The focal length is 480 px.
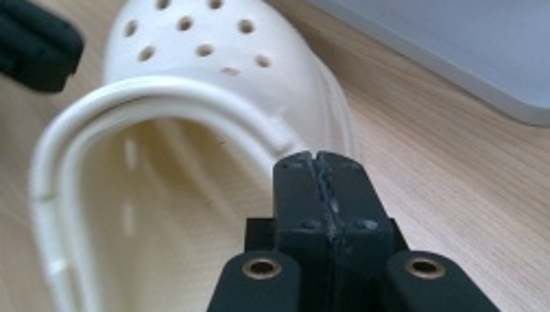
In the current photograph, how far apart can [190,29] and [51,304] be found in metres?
0.14

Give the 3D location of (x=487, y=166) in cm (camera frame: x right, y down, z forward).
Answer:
(9.2, 0.5, 20.4)

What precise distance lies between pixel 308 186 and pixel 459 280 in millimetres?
34

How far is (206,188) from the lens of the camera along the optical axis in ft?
0.75

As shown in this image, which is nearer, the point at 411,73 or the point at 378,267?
the point at 378,267

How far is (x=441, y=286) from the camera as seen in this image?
0.219ft

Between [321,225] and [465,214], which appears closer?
[321,225]

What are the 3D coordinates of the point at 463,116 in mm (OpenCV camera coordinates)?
(88, -18, 220)

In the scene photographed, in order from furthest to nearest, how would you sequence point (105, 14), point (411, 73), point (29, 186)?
point (105, 14) → point (29, 186) → point (411, 73)

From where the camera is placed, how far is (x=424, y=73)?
239mm

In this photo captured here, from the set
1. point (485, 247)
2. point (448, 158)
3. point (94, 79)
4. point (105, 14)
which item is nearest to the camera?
point (485, 247)

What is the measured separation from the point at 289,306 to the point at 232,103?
0.252 feet

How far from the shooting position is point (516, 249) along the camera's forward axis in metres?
0.18

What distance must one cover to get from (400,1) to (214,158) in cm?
13.1

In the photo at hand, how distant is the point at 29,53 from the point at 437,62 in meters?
0.18

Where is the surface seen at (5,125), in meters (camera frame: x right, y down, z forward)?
(-0.167, -0.019, 0.294)

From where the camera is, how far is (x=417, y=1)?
25.3cm

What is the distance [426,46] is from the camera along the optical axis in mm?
234

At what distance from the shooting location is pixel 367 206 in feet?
0.28

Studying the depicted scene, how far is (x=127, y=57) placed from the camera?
20.0 centimetres

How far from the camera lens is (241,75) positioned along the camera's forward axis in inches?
6.84

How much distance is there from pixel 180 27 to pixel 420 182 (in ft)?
0.41
